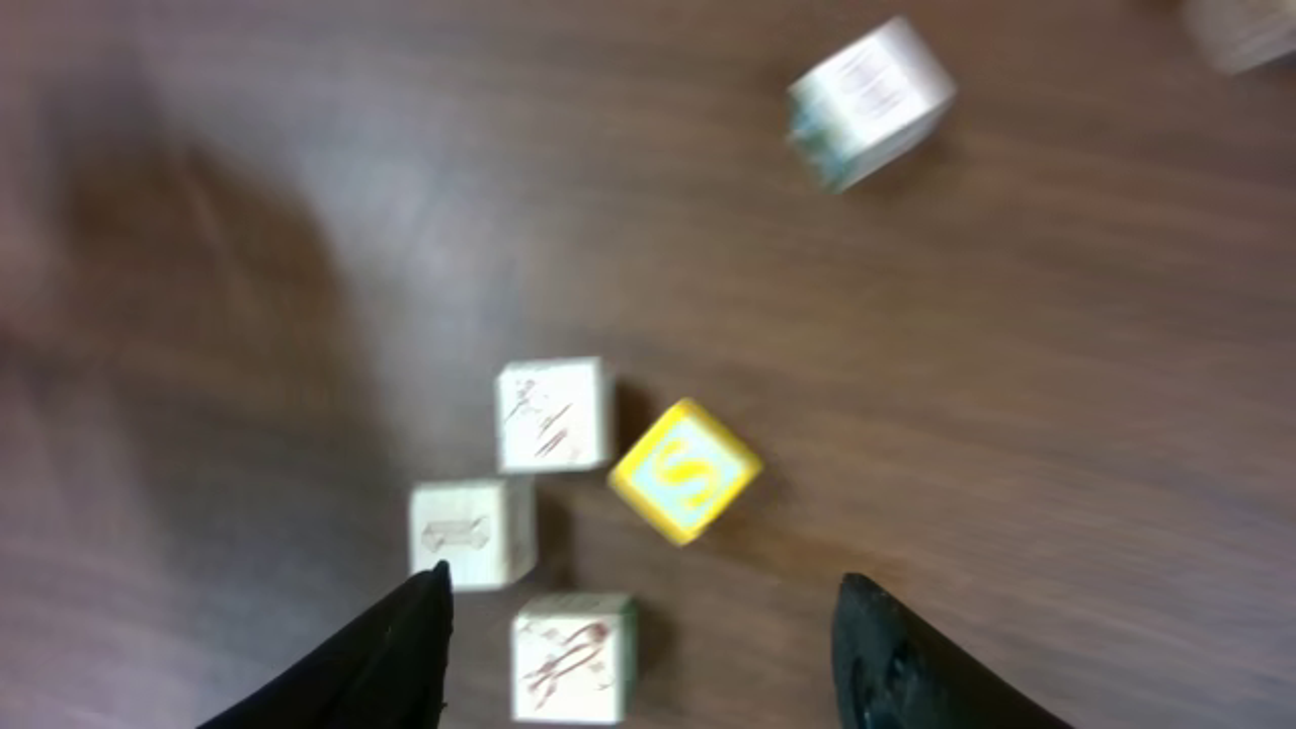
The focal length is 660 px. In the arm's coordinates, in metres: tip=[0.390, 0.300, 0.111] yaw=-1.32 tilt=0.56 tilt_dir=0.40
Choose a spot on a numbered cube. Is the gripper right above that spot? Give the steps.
Numbered cube: at (685, 468)
Spot straight below the gripper: (672, 529)
Error right in the picture ≈ 0.003 m
Error up in the picture ≈ 0.018 m
Picture right, in the arm's axes = (cos(yaw), sin(yaw)) = (cos(-1.32), sin(-1.32)) = (0.248, -0.969)
Picture up, in the arm's axes = (-sin(yaw), cos(yaw)) = (0.969, 0.248)
Move = error right × picture right + error up × picture up = 0.003 × (0.248, -0.969) + 0.018 × (0.969, 0.248) = (0.018, 0.002) m
Target = tip + move = (0.390, 0.300) + (0.018, 0.002) = (0.408, 0.302) m
Length of the move = √(0.018² + 0.002²) = 0.018 m
Lined up (within 0.02 m)? 0.018 < 0.02, so yes
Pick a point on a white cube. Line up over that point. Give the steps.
White cube: at (470, 515)
Spot straight below the gripper: (672, 529)
Error right in the picture ≈ -0.058 m
Error up in the picture ≈ 0.003 m
Picture right, in the arm's axes = (cos(yaw), sin(yaw)) = (cos(-1.32), sin(-1.32)) = (0.248, -0.969)
Picture up, in the arm's axes = (-sin(yaw), cos(yaw)) = (0.969, 0.248)
Move = error right × picture right + error up × picture up = -0.058 × (0.248, -0.969) + 0.003 × (0.969, 0.248) = (-0.011, 0.057) m
Target = tip + move = (0.390, 0.300) + (-0.011, 0.057) = (0.379, 0.357) m
Length of the move = √((-0.011)² + 0.057²) = 0.058 m
Lined up to begin with (within 0.02 m)? 0.058 ≥ 0.02, so no
